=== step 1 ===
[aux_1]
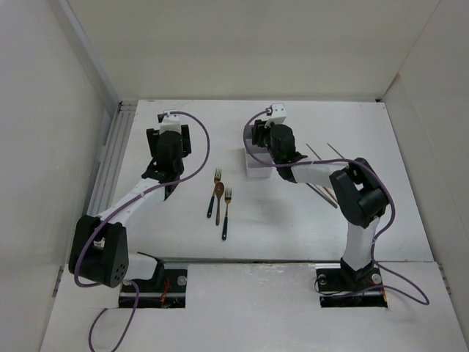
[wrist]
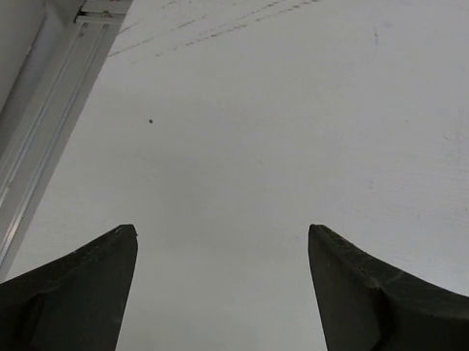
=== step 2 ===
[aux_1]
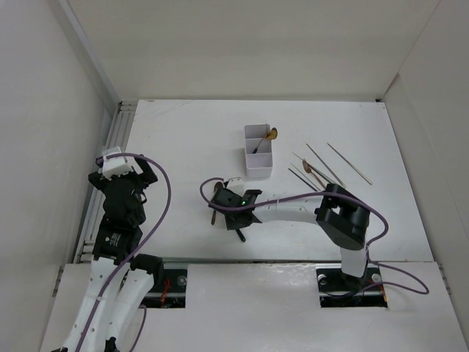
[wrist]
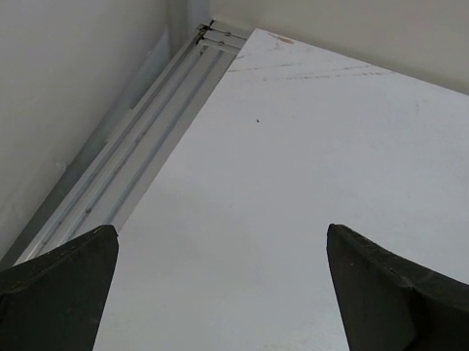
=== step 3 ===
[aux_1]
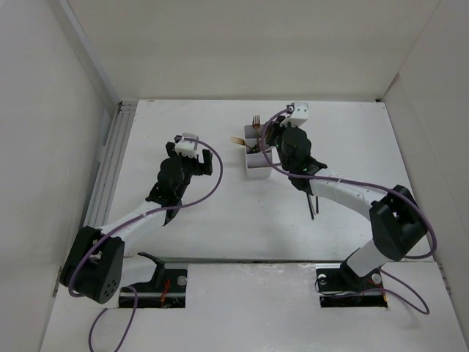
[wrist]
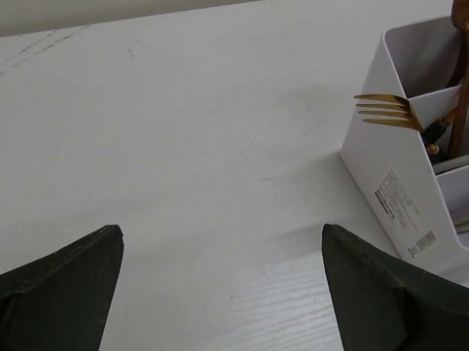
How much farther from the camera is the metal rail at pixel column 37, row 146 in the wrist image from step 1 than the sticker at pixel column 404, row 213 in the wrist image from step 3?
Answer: 12.4 cm
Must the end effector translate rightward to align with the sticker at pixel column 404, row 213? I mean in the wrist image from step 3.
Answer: yes
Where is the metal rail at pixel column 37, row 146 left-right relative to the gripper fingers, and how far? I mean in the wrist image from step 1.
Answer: 21.0 cm left
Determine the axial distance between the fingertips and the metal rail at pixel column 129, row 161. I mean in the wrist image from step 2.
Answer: 27.0 cm
